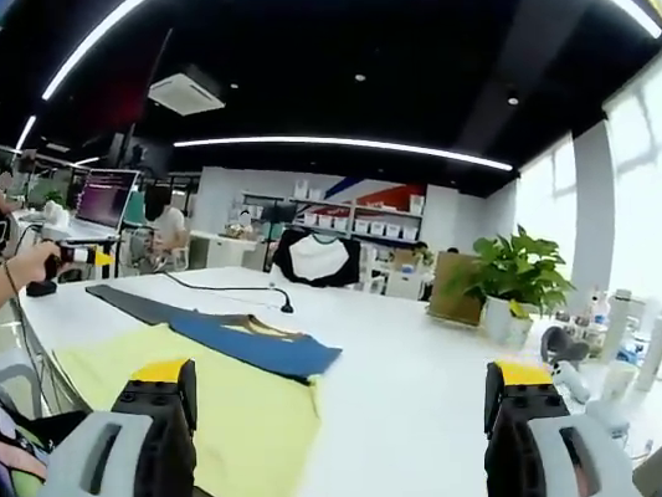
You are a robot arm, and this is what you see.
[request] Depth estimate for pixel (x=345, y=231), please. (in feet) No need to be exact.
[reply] 18
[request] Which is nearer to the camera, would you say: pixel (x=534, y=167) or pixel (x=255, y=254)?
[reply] pixel (x=534, y=167)
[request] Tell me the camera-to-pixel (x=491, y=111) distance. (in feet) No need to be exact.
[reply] 8
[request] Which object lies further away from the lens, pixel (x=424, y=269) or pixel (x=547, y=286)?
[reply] pixel (x=424, y=269)
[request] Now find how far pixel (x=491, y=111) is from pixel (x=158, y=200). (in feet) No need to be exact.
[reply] 12
